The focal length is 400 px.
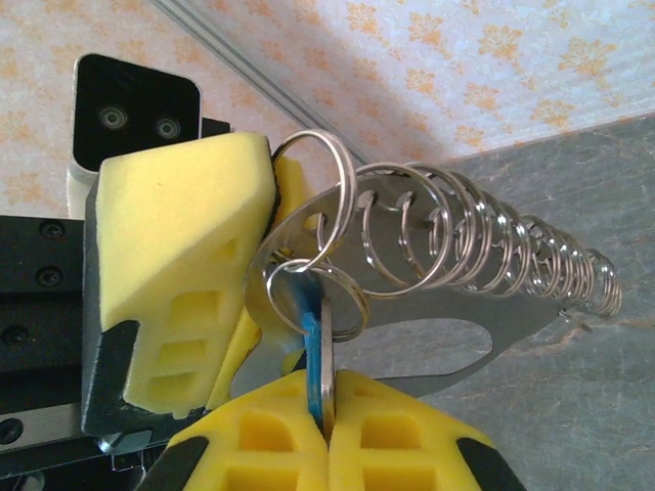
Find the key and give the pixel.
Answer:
(310, 347)

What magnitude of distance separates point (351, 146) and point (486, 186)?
1.126ft

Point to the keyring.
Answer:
(512, 318)

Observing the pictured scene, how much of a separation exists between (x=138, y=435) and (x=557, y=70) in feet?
1.794

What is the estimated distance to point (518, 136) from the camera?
0.593 metres

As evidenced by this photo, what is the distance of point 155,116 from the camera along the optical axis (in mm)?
145

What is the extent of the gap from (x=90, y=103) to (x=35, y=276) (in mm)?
61

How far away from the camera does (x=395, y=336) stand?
1.887 ft

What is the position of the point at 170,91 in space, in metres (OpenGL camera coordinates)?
(-0.060, 0.056, -0.149)

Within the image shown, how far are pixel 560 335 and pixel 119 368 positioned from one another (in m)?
0.418

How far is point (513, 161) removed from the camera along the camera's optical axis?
587 mm

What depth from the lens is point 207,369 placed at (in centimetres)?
8.6

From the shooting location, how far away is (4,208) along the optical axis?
23.87 inches

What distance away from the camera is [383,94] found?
0.669 meters

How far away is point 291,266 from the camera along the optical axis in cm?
7.5

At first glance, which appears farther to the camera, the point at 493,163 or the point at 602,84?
the point at 493,163

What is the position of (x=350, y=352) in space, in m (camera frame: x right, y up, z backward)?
(0.030, -0.175, -0.635)

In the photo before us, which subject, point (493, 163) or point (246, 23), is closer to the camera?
point (493, 163)
